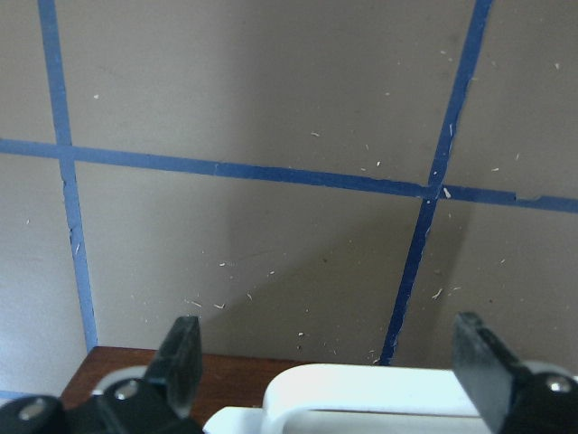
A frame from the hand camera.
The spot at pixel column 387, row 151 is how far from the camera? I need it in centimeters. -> 26.5 centimeters
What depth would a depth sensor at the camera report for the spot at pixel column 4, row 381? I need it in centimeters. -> 36.8 centimeters
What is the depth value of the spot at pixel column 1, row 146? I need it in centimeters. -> 27.3 centimeters
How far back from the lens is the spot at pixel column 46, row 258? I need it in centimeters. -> 30.9 centimeters
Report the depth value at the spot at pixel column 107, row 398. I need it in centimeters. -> 9.4 centimeters
